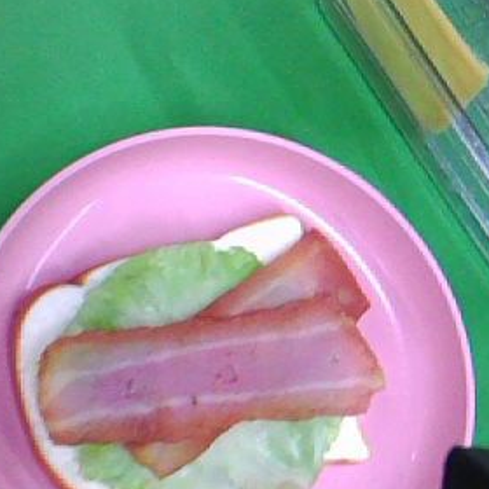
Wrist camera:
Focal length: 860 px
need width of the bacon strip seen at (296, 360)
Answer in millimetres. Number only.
45

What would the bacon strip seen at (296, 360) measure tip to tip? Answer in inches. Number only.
5.2

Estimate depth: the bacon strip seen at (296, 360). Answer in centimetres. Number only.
33.8

